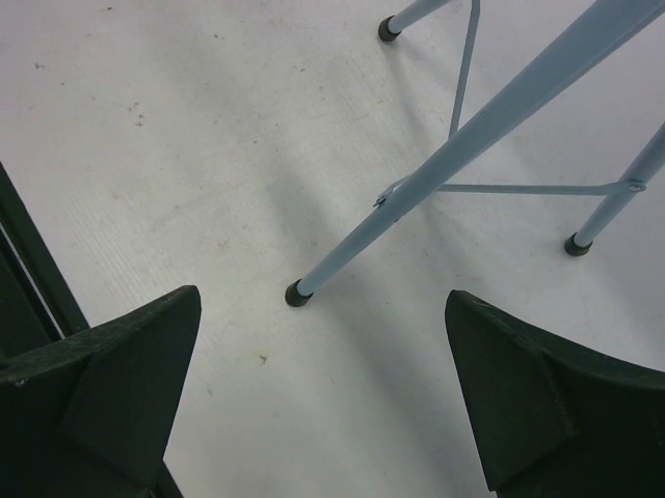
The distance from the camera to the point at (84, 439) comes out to 7.9 centimeters.
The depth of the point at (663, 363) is 37.3 centimeters.
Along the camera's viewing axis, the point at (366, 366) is 34.7 centimeters out.
